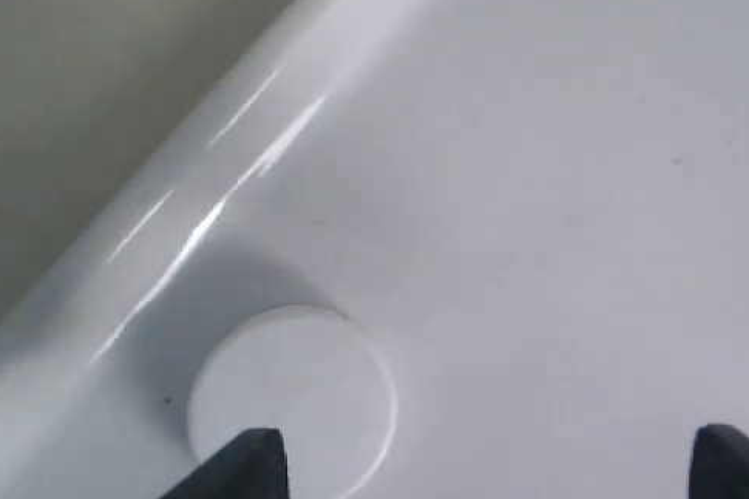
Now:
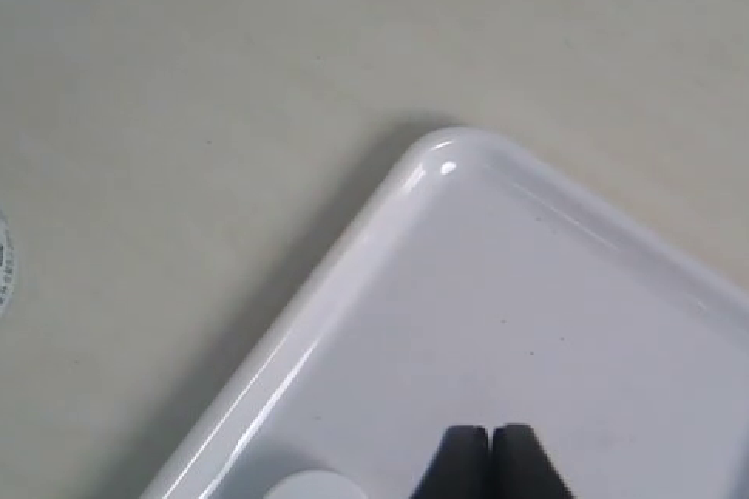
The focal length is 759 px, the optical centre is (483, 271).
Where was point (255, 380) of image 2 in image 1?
[210, 150]
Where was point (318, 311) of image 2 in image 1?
[327, 42]
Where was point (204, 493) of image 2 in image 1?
[119, 326]
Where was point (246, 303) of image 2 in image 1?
[201, 11]
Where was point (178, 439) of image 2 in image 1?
[77, 232]
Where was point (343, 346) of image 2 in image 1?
[365, 111]
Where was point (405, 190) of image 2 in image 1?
out of view
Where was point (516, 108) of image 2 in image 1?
out of view
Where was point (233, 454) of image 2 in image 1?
[170, 269]
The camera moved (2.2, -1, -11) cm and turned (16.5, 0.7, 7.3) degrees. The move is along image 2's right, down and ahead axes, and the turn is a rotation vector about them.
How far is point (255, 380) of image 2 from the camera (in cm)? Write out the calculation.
Match in image 1: (210, 150)
Lens distortion: small
With the camera's turn undone = (210, 150) rotated by (-16.5, -0.7, -7.3) degrees = (200, 406)
Shift in x = 200 - 255 = -55 px
Pixels from centre = 200 - 483 = -283 px
Depth = (focal length × move right - pixels from centre × move ahead) / shift = (759 × 2.2 - (-283) × (-11)) / (-55) = (1669.8 - 3113) / (-55) = -1443.2 / (-55) = 26.2 cm
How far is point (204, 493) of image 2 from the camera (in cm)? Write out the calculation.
Match in image 1: (119, 326)
Lens distortion: small
With the camera's turn undone = (119, 326) rotated by (-16.5, -0.7, -7.3) degrees = (105, 610)
Shift in y = 610 - 493 = 117 px
Pixels from centre = 610 - 271 = 339 px
Depth = (focal length × move down - pixels from centre × move ahead) / shift = (759 × (-1) - 339 × (-11)) / 117 = (-759 - (-3729)) / 117 = 2970 / 117 = 25.4 cm
